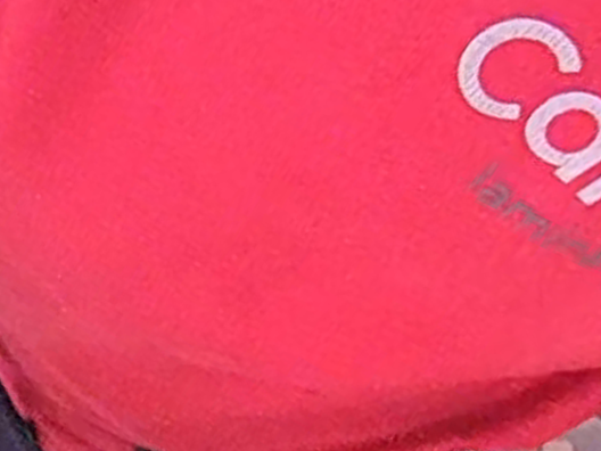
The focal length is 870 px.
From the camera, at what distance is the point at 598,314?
0.22 meters

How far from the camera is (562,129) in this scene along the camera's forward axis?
7.54 inches

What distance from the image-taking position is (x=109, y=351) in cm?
31.7

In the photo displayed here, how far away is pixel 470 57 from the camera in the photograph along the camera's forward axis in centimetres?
18.9

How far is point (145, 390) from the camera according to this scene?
1.085ft

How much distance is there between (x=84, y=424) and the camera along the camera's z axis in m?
0.40

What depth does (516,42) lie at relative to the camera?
184 millimetres
